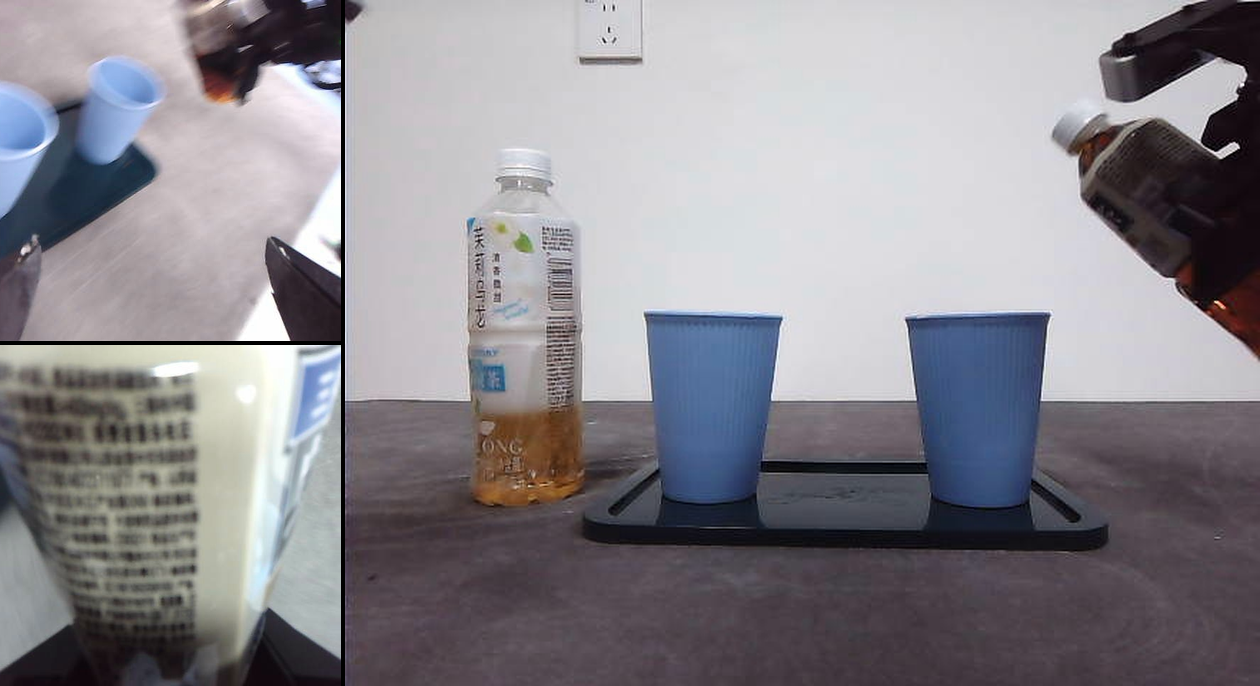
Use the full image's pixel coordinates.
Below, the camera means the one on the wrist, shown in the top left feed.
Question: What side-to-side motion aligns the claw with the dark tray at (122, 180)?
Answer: The left/right displacement of the dark tray at (122, 180) relative to the tool tip is 4 cm to the left.

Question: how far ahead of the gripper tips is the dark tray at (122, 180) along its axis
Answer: The forward offset of the dark tray at (122, 180) from the gripper's fingertips along the gripper's axis is 34 cm.

